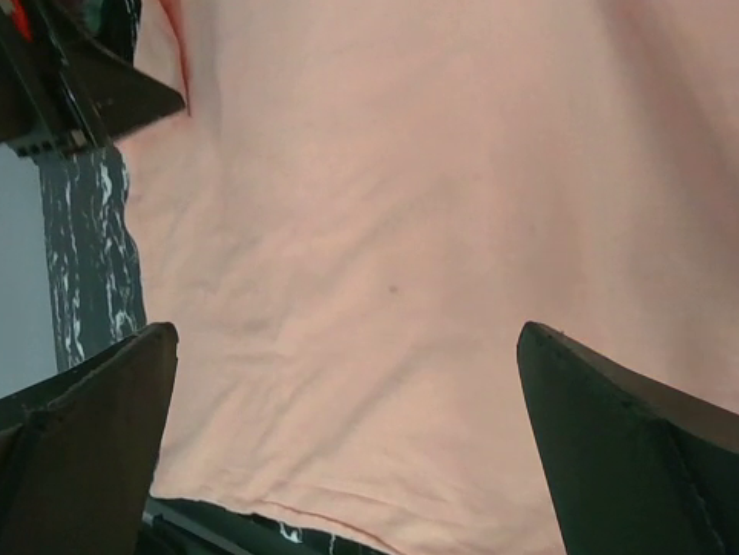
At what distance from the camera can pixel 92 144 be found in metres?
0.354

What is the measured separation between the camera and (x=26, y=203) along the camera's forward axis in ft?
2.597

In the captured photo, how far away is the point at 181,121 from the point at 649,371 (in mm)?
388

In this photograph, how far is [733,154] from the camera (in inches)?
7.72

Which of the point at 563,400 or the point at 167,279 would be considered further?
the point at 167,279

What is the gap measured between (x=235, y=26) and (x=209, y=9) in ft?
0.136

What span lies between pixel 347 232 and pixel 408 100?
0.269 ft

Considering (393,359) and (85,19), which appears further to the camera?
(85,19)

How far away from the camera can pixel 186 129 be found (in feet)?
1.529

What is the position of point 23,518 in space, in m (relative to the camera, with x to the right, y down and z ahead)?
(-0.047, 0.033, 0.080)

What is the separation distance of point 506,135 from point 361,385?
16.0 cm

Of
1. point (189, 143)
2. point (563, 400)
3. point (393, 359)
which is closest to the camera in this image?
point (563, 400)

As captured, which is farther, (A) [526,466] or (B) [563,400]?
(A) [526,466]

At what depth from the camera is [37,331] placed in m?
0.794

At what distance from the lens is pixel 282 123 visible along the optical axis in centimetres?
37.3

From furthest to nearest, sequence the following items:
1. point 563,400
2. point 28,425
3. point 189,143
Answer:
point 189,143
point 563,400
point 28,425

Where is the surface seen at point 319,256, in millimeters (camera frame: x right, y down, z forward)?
(-30, -12, 358)

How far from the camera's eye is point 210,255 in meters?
0.455

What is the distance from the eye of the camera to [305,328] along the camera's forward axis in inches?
14.73

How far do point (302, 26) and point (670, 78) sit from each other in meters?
0.219

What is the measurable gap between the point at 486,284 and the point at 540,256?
30 millimetres

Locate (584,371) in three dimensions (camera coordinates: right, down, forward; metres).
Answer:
(0.039, 0.017, 0.111)

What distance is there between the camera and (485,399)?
0.279 meters
